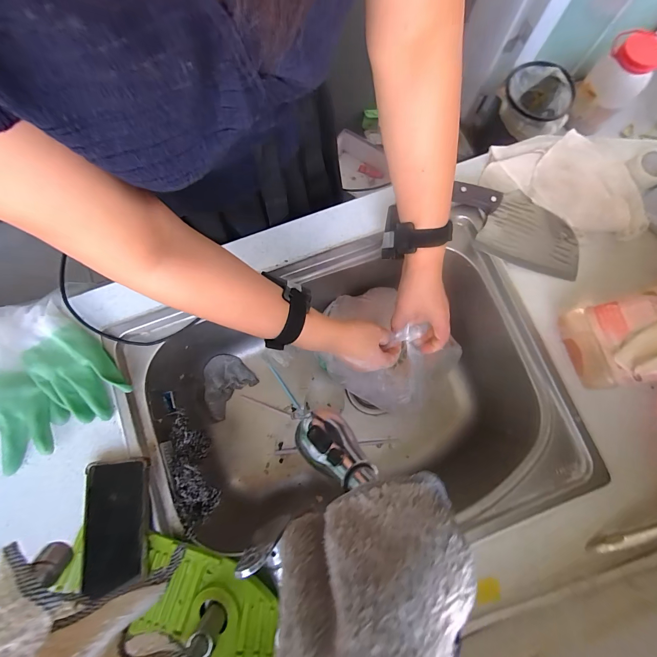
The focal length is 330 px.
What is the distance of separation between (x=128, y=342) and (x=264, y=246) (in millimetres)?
235

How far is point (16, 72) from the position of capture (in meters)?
0.139

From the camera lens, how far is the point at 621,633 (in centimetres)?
34.2

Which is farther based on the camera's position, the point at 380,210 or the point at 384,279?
the point at 384,279

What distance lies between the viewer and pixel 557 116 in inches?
41.65

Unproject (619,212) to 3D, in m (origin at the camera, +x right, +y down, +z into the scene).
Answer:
(0.408, -0.162, 0.462)

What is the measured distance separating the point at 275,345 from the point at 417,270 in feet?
0.619

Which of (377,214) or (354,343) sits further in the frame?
(377,214)

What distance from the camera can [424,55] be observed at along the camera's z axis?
0.274m

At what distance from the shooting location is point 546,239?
484 mm

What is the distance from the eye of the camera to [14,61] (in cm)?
13.7

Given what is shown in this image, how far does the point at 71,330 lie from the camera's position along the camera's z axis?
44.6cm

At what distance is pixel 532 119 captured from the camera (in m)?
1.055

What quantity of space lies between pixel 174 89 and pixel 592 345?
503 mm

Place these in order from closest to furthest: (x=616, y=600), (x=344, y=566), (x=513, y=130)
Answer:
(x=344, y=566), (x=616, y=600), (x=513, y=130)

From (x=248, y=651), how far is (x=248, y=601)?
0.057 meters

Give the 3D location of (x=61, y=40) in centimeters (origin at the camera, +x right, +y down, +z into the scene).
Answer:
(-11.3, -12.2, 13.9)

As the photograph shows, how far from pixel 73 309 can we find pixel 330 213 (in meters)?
0.392

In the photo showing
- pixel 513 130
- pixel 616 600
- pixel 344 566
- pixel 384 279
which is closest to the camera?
pixel 344 566

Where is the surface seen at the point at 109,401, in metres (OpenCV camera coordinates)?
(-0.296, 0.099, 0.447)

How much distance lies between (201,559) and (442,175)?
521 mm

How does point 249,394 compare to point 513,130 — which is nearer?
point 249,394

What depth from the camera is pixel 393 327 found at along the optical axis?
17.93 inches
